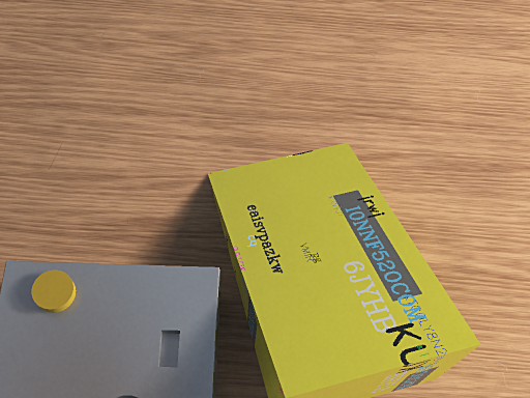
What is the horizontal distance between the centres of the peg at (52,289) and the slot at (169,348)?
Approx. 6.9 cm.
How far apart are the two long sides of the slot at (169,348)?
Approx. 1.0 cm.
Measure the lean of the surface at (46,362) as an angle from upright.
Approx. 90 deg.
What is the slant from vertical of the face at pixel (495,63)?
Approx. 90 deg.
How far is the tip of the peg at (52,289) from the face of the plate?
Approx. 0.6 cm.
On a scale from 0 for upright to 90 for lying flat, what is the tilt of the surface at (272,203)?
Approx. 64 deg.
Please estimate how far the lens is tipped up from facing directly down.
Approx. 26 deg.
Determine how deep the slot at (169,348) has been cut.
Approx. 0.6 cm.
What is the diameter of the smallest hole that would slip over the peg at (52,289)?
Approx. 2.2 cm.
